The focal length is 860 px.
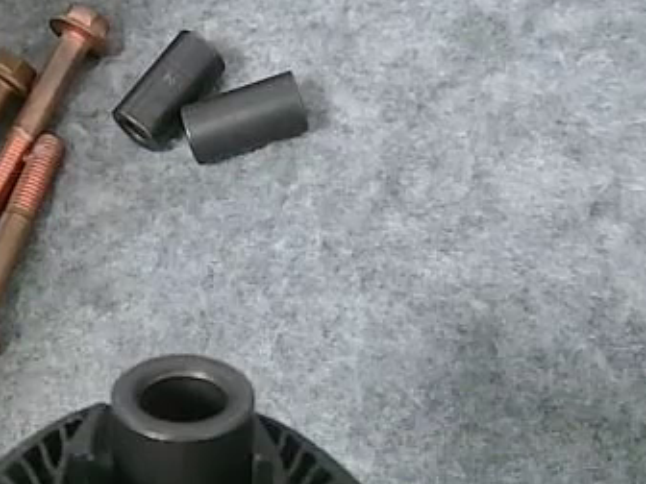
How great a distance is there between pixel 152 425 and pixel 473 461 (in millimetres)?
121

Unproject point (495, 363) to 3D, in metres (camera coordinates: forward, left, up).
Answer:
(0.222, -0.043, -0.031)

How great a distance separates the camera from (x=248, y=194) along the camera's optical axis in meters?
0.253

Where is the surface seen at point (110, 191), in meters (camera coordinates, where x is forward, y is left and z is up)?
(0.261, 0.065, 0.016)

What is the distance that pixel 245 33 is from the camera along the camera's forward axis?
0.913ft

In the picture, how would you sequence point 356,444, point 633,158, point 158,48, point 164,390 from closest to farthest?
point 164,390 → point 356,444 → point 633,158 → point 158,48

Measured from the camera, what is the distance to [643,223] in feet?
0.762

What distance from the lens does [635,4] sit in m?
0.260

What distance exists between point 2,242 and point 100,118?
5.3cm

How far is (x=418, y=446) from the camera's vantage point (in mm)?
216

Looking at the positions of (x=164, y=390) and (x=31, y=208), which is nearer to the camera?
(x=164, y=390)

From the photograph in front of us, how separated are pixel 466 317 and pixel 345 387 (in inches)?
1.42

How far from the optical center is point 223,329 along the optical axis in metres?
0.236

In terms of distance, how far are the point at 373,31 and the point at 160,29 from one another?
70 millimetres

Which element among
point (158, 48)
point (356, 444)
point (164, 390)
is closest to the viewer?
point (164, 390)

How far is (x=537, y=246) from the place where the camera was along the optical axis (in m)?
0.234

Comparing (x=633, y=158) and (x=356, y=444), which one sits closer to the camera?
(x=356, y=444)

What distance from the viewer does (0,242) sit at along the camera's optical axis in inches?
9.69

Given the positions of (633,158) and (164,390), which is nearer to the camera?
(164,390)

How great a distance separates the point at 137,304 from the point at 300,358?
51 mm

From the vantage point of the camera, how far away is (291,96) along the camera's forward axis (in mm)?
247

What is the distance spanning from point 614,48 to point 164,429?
0.192 metres

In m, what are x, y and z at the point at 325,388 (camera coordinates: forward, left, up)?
(0.225, -0.001, -0.038)
